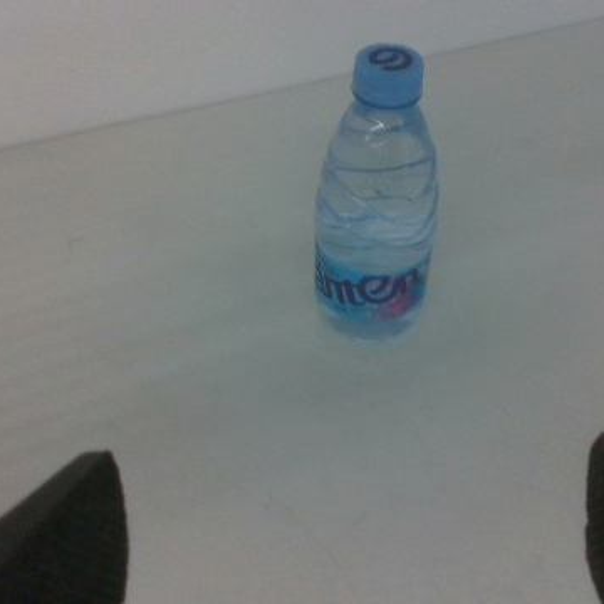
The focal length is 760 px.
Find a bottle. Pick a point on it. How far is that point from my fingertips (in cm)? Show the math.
Where the fingertips would meet: pixel (363, 498), depth ≈ 11.9 cm
Bottle: pixel (374, 200), depth ≈ 36.9 cm
Ahead = object depth − fingertip depth = 36.9 − 11.9 = 25.0 cm
Right of the fingertips ≈ 1.4 cm
Down from the fingertips ≈ -8.0 cm
Distance = √(ahead² + right² + down²) = √(25.0² + 1.4² + (-8.0)²) = 26.3 cm
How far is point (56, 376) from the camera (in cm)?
42.9
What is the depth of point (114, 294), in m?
0.47
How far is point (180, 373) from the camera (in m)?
0.43
